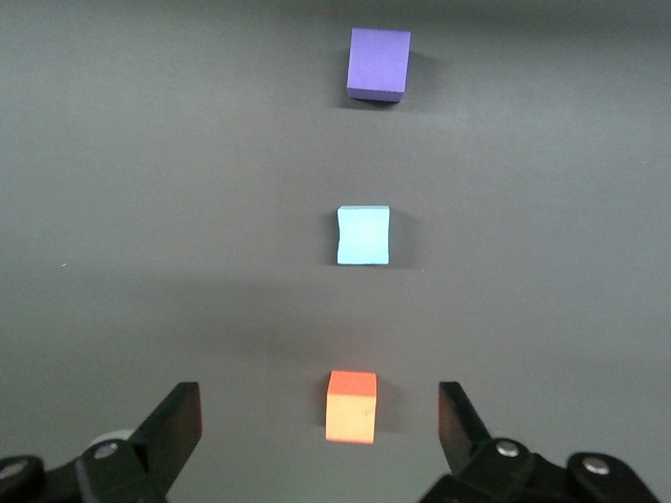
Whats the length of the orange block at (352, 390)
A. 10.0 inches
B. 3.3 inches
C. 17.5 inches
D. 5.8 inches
B. 3.3 inches
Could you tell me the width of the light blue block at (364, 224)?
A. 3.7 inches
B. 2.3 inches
B. 2.3 inches
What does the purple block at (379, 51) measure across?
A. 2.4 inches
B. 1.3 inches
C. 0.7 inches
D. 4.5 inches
A. 2.4 inches
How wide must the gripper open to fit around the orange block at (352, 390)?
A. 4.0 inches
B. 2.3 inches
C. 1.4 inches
B. 2.3 inches
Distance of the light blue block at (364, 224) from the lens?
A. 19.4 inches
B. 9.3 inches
A. 19.4 inches
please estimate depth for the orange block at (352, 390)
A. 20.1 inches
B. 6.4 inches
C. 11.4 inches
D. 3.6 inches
A. 20.1 inches
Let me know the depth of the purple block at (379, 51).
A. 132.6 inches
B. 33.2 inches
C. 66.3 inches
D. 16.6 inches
D. 16.6 inches
